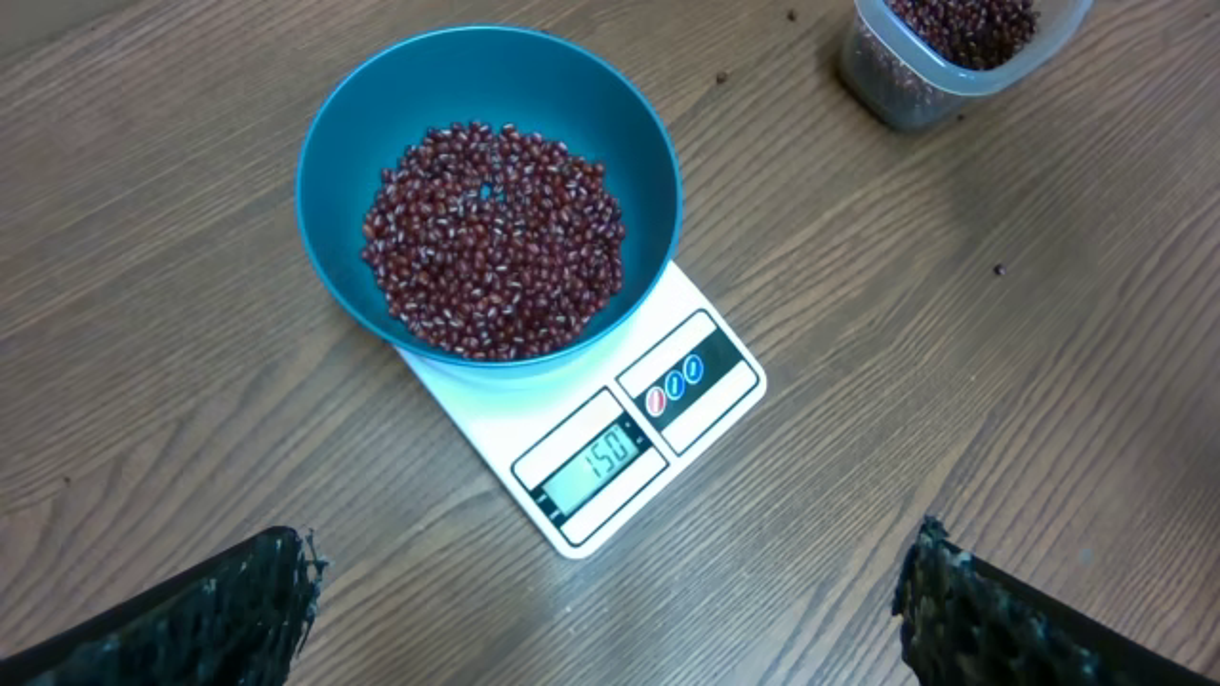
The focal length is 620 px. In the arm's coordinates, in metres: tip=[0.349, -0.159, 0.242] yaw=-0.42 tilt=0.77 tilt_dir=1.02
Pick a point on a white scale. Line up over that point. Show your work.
White scale: pixel (591, 427)
Going straight down, the gripper lands at: (550, 549)
Error right in the picture ≈ 0.019 m
Error up in the picture ≈ 0.062 m
Picture right, in the arm's axes = (cos(yaw), sin(yaw)) = (cos(-0.42), sin(-0.42)) = (0.913, -0.408)
Picture up, in the arm's axes = (-sin(yaw), cos(yaw)) = (0.408, 0.913)
Move = error right × picture right + error up × picture up = 0.019 × (0.913, -0.408) + 0.062 × (0.408, 0.913) = (0.043, 0.049) m
Goal = tip + move = (0.349, -0.159) + (0.043, 0.049) = (0.392, -0.110) m
Distance to move = √(0.043² + 0.049²) = 0.065 m
Lined up to begin with (within 0.02 m)? 0.065 ≥ 0.02, so no
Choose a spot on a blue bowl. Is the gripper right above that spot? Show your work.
Blue bowl: pixel (498, 75)
Going straight down, the gripper lands at: (550, 549)
Error right in the picture ≈ -0.037 m
Error up in the picture ≈ 0.228 m
Picture right, in the arm's axes = (cos(yaw), sin(yaw)) = (cos(-0.42), sin(-0.42)) = (0.913, -0.408)
Picture up, in the arm's axes = (-sin(yaw), cos(yaw)) = (0.408, 0.913)
Move = error right × picture right + error up × picture up = -0.037 × (0.913, -0.408) + 0.228 × (0.408, 0.913) = (0.059, 0.223) m
Goal = tip + move = (0.349, -0.159) + (0.059, 0.223) = (0.408, 0.064) m
Distance to move = √(0.059² + 0.223²) = 0.231 m
Lined up (within 0.02 m)? 0.231 ≥ 0.02, so no
